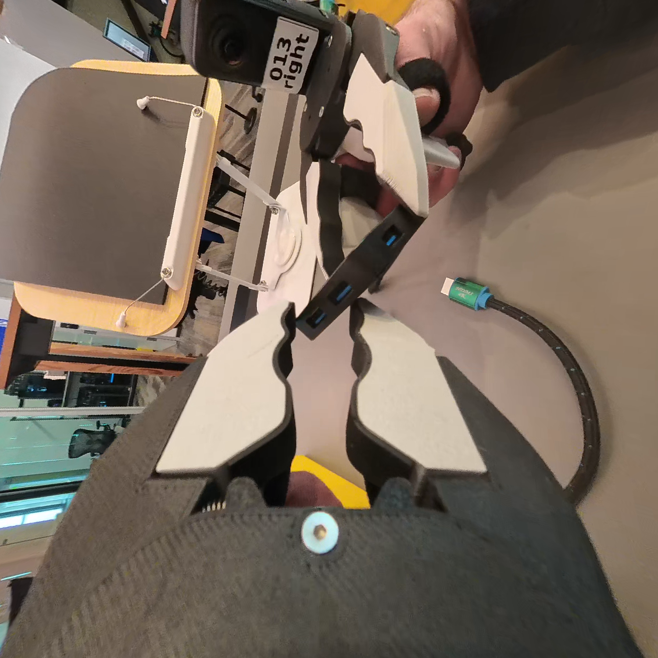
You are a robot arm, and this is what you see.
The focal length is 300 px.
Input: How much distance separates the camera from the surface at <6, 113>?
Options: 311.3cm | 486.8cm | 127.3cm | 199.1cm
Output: 311.3cm
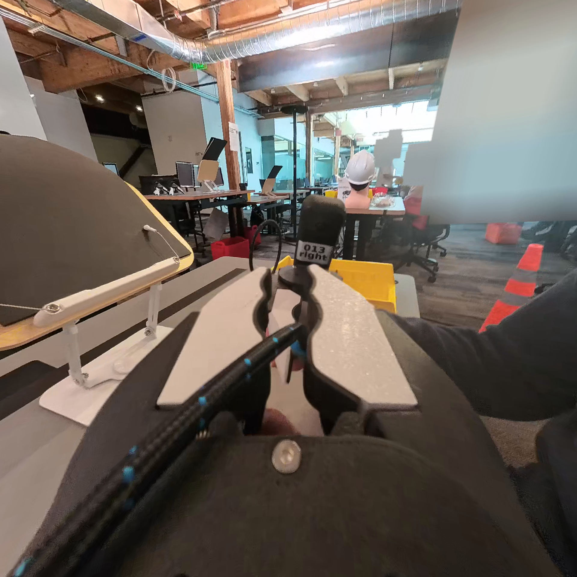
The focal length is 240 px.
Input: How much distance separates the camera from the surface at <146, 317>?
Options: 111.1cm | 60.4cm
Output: 60.4cm
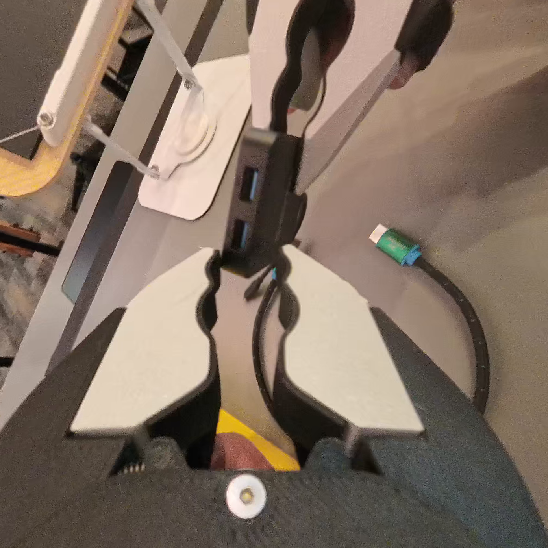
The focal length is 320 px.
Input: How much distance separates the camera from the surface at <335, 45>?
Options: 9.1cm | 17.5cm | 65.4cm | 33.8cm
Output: 17.5cm
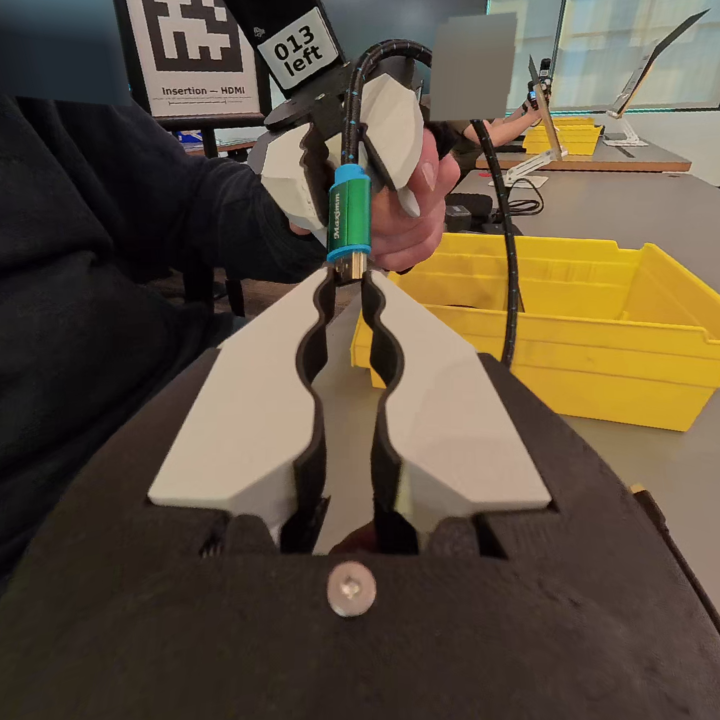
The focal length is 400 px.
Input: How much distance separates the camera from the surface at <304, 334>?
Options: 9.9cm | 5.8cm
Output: 9.9cm
